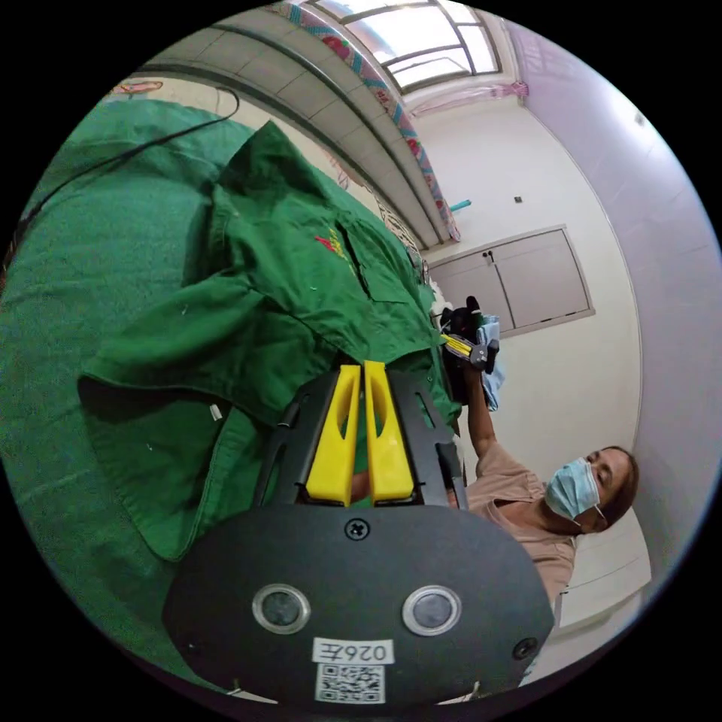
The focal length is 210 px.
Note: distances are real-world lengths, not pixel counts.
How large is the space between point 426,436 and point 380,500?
31mm

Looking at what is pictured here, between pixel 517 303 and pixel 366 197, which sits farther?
pixel 517 303

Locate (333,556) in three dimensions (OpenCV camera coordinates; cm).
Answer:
(-0.8, 4.7, 3.9)

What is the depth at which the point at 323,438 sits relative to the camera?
7.8 centimetres

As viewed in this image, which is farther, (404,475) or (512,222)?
(512,222)

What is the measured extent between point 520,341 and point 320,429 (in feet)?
8.147

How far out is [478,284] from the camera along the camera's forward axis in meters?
2.103

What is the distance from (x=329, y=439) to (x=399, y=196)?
1.815 meters

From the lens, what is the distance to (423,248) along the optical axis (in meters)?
2.328

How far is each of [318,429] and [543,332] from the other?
101.18 inches

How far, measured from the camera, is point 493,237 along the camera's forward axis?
190.0 centimetres

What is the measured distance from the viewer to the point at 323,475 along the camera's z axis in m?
0.066

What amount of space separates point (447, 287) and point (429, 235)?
2.096 ft

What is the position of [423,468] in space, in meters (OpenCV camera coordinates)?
(0.021, 0.035, 0.067)

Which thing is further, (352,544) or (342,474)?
(342,474)

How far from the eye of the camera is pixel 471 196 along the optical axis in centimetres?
190.0

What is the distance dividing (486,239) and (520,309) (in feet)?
2.973

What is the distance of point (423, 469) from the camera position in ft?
0.219

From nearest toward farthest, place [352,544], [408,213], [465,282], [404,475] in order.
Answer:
[352,544] → [404,475] → [408,213] → [465,282]

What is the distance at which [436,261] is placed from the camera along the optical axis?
2.289 metres

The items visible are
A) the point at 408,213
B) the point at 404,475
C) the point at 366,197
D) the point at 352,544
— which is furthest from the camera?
the point at 408,213

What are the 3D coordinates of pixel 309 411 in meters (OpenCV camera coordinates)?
(-0.023, 0.018, 0.087)

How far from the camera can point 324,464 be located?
0.069 metres
